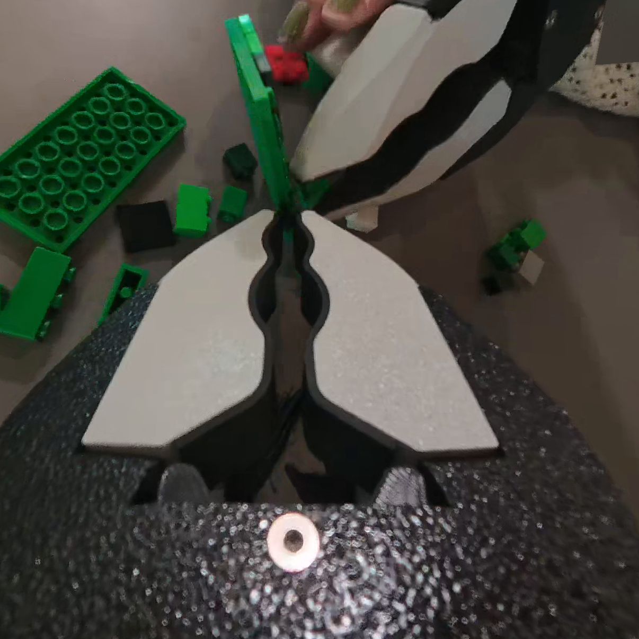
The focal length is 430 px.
From the camera's point of view, how much farther is point x=591, y=139 than the thin green plate at x=258, y=112? Use cm. No need to be exact. Digits only. 17
Is point x=158, y=135 out past 20 centimetres from the camera? No.
Would you say the upside-down large green plate at x=77, y=156 or point x=504, y=393 is farther from the camera? upside-down large green plate at x=77, y=156
Estimate the distance between the camera and the black tile at x=145, y=224. Use cm. No need to be exact. Digits only. 13
Does point x=489, y=443 appear deeper in the image than point x=263, y=111? No.
